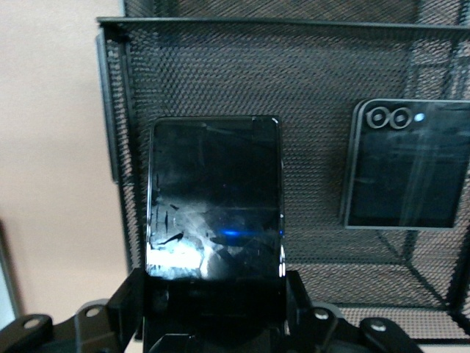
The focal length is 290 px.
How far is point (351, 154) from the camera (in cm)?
17.4
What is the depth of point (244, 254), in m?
0.15
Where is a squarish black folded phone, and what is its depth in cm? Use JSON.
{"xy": [407, 165], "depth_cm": 17.3}
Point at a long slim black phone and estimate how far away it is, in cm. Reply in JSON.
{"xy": [215, 198], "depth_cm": 15.4}
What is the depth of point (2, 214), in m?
0.33
